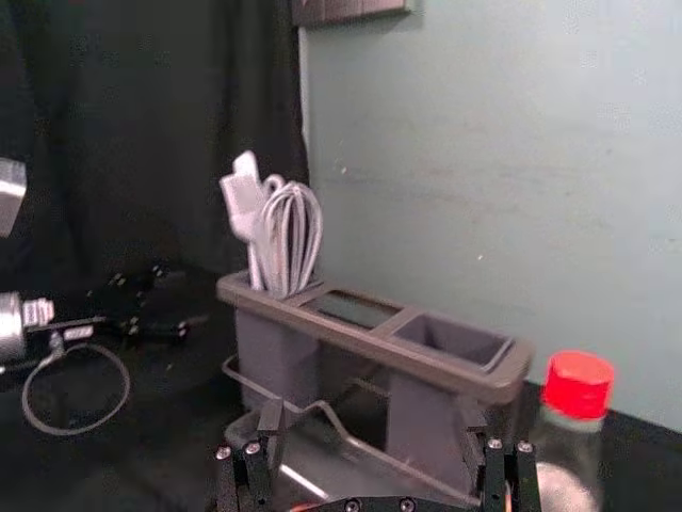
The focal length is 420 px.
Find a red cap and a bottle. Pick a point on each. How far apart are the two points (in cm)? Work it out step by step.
Red cap: at (579, 383), depth: about 20.4 cm
Bottle: at (567, 431), depth: about 21.5 cm
Offset in the image plane: about 2.8 cm
Depth offset = 21.5 - 20.4 = 1.1 cm
Straight-line distance = sqrt(offset in the image plane^2 + depth offset^2) = sqrt(2.8^2 + 1.1^2) = 3.0 cm
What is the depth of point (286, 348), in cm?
32.6
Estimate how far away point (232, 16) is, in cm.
81.5
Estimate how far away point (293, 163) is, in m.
0.94
